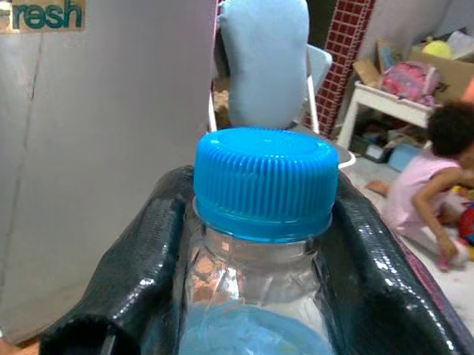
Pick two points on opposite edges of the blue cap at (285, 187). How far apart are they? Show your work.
Actual span ~ 3.0 cm
Edge pixels: (194, 178), (335, 192)
Span in the image = sqrt((335 - 194)**2 + (192 - 178)**2) = 142 px
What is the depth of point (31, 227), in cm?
54.8
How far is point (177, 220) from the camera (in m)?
0.069
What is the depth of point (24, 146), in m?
0.479
